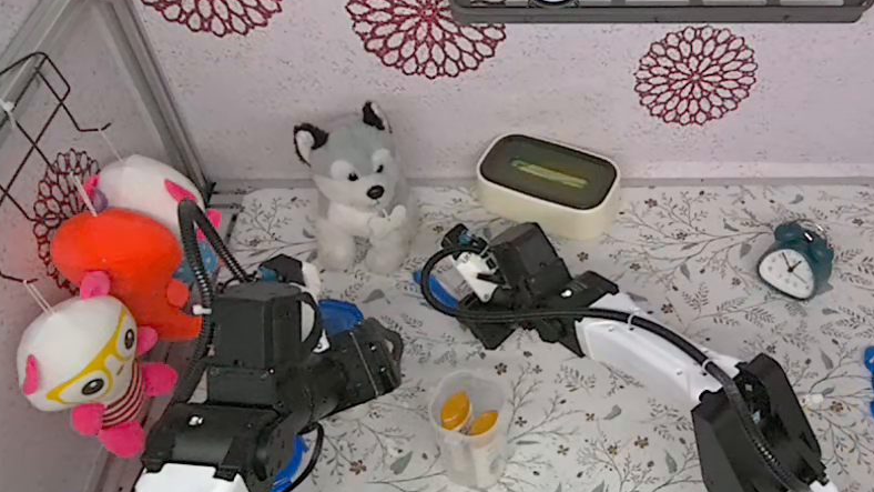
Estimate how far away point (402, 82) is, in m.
1.15
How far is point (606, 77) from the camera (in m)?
1.15
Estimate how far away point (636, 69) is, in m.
1.14
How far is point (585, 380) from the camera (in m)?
1.03
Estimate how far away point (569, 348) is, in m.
0.87
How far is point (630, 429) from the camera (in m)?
0.98
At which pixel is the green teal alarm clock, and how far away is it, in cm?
(798, 261), 106.8 cm
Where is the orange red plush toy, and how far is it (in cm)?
(102, 252), 89.8 cm
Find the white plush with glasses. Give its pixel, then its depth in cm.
(84, 351), 82.1 cm
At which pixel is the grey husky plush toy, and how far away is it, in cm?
(366, 216), 105.8 cm
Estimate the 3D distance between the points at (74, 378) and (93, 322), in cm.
5.8
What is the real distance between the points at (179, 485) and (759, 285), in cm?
79.3
